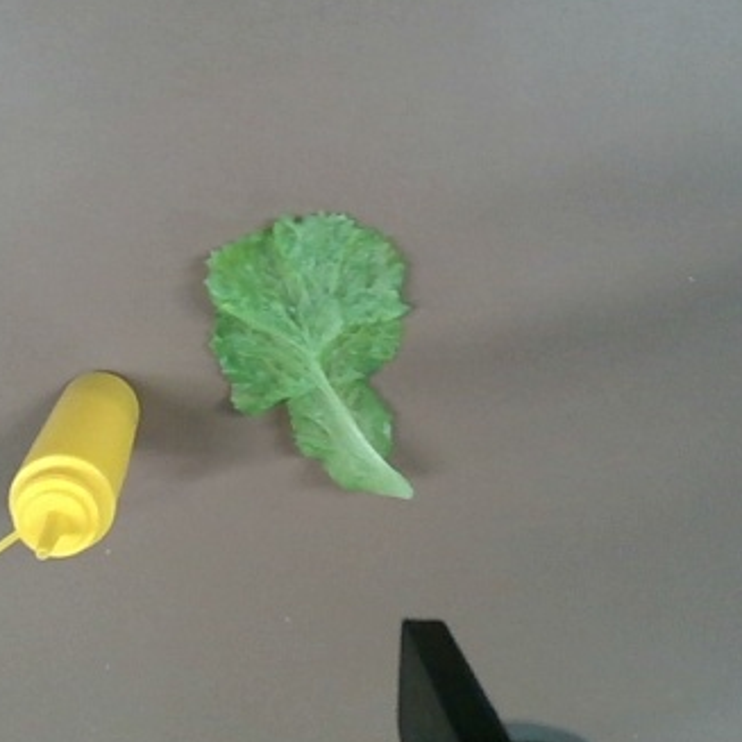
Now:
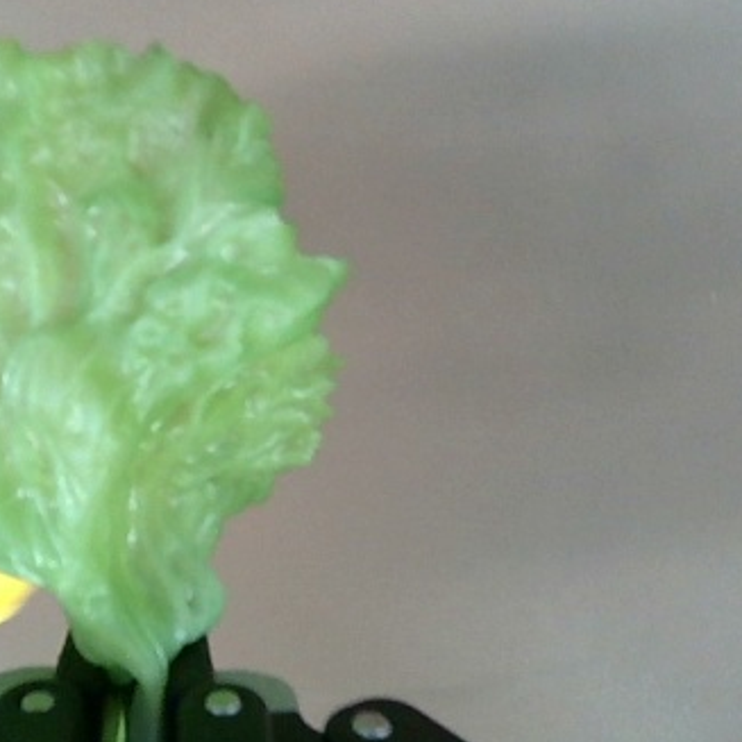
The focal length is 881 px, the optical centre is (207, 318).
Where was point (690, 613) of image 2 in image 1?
[740, 587]
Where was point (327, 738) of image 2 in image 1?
on the gripper
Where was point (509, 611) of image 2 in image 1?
[560, 592]
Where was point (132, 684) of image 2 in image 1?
moved
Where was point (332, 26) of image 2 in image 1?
[321, 94]
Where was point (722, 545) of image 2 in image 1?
out of view
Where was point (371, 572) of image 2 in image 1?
[424, 559]
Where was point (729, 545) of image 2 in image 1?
out of view
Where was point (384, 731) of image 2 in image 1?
on the gripper
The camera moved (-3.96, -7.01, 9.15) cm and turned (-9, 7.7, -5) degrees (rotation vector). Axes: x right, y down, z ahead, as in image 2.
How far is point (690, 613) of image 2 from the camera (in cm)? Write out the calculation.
Match in image 1: (740, 587)
Lens distortion: small
With the camera's turn undone = (740, 587) rotated by (9, -7.7, 5) degrees = (557, 465)
Parallax in y = 465 - 613 = -148 px
Pixels from centre = 465 - 318 = 147 px
Depth = (focal length × move down - pixels from centre × move ahead) / parallax = (881 × (-7.01) - 147 × 9.15) / (-148) = (-6175.81 - 1345.05) / (-148) = -7520.86 / (-148) = 50.8 cm
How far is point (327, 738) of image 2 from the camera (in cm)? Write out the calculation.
Match in image 1: it moves with the camera, so can't triangulate
Depth by eye ≈ 10.9 cm
